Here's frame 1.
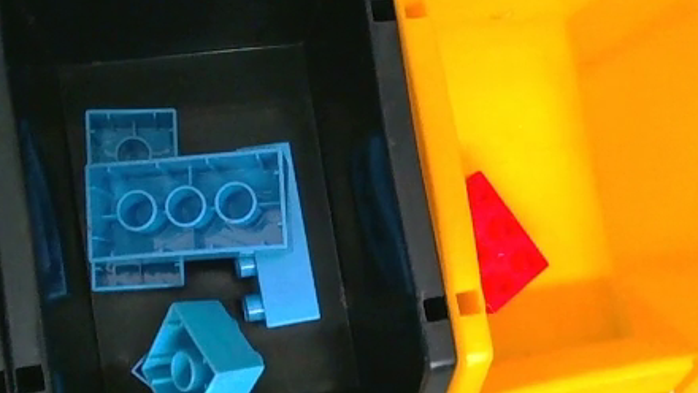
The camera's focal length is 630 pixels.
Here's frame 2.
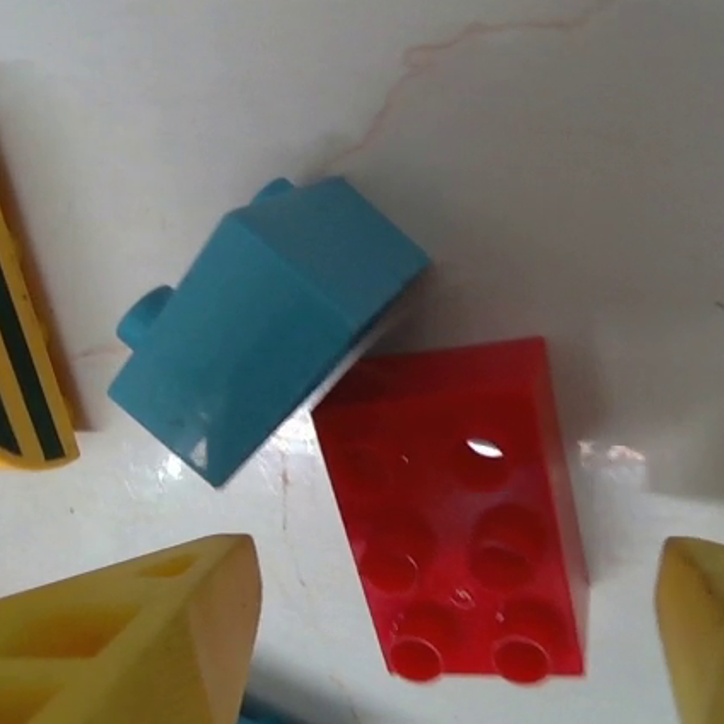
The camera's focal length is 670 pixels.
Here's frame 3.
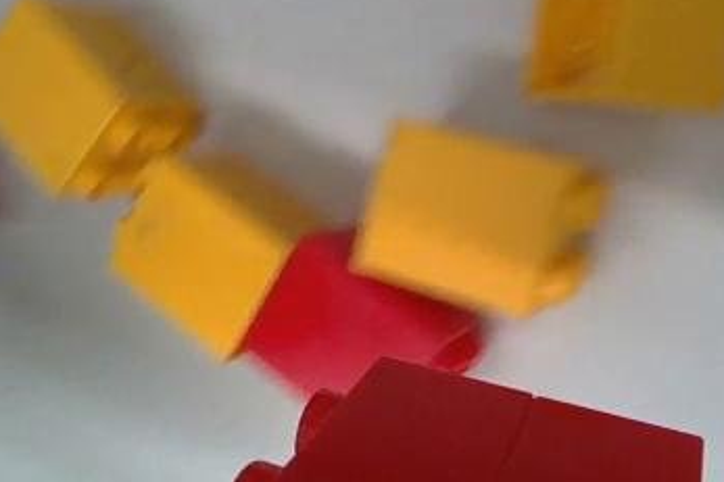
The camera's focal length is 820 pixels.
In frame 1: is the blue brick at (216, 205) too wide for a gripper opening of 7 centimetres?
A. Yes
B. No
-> B
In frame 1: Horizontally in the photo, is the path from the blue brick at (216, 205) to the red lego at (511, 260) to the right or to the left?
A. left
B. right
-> B
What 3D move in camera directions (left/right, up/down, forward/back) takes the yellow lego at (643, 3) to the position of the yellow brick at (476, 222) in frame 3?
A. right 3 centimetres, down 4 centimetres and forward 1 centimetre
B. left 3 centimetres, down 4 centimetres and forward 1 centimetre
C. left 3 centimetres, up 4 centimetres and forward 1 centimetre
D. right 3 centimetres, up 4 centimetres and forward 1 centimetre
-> B
